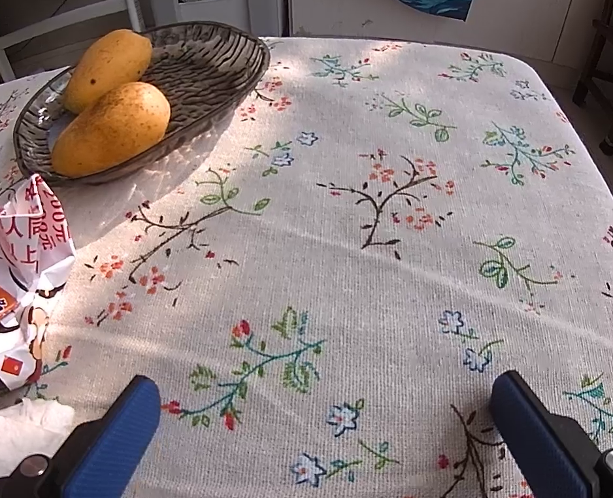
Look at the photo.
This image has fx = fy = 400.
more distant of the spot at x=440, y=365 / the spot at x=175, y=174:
The spot at x=175, y=174
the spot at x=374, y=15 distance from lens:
0.931 meters
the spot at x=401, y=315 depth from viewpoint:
0.122 meters
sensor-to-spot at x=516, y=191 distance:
0.152 meters
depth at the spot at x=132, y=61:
0.197 meters
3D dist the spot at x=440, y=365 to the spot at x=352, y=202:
0.070 meters
